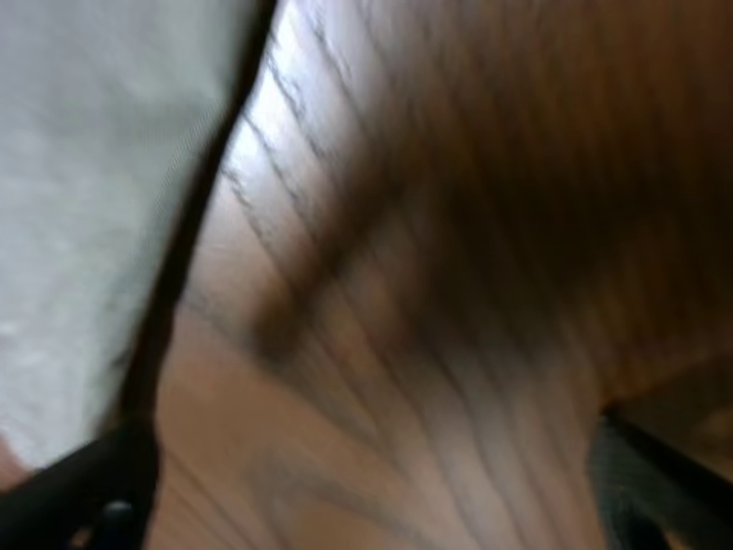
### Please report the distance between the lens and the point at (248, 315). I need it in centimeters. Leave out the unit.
10

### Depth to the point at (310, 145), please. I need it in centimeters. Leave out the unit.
8

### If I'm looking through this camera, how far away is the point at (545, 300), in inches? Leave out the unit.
3

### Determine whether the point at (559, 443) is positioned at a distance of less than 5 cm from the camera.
No.

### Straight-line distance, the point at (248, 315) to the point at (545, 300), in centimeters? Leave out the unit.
6

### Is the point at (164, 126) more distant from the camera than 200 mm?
No.

